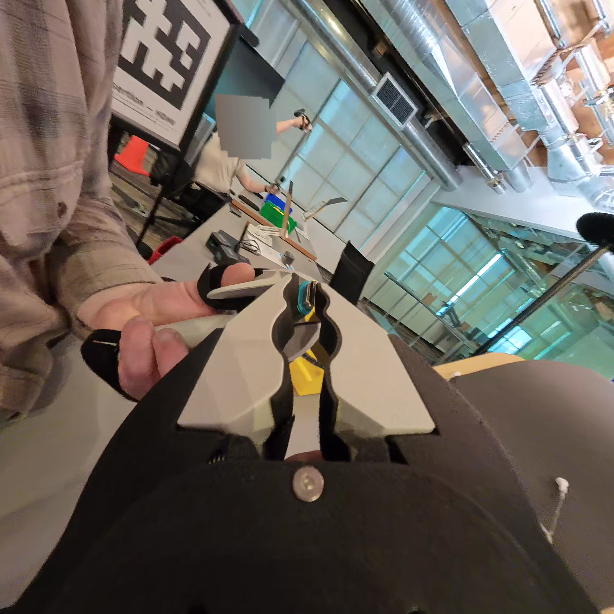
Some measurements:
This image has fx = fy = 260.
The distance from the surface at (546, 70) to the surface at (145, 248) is 3.5 meters.
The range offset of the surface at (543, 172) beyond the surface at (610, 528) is 3.0 meters.
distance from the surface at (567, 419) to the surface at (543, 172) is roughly 4.4 meters
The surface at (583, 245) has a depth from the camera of 2.7 meters.
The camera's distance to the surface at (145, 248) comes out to 1.9 meters.
